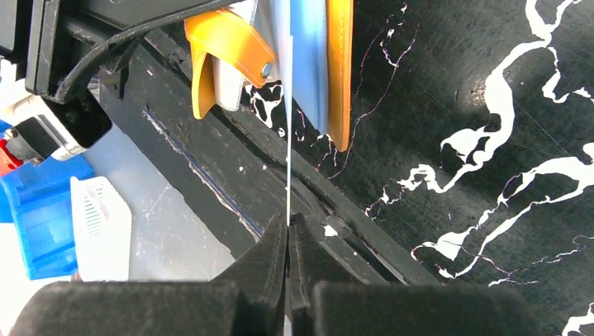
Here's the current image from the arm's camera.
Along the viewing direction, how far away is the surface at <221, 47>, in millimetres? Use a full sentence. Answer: The distance from the camera to the surface at <221, 47> is 172 mm.
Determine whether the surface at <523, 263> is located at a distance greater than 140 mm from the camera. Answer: yep
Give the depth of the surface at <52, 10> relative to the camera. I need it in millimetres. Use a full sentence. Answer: The surface at <52, 10> lies at roughly 150 mm from the camera.
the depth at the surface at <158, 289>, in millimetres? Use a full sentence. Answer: The distance from the camera to the surface at <158, 289> is 33 mm.
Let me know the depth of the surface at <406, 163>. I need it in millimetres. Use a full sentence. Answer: The distance from the camera to the surface at <406, 163> is 210 mm.
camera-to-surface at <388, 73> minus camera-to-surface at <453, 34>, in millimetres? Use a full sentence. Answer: With the surface at <453, 34> set to zero depth, the surface at <388, 73> sits at 27 mm.
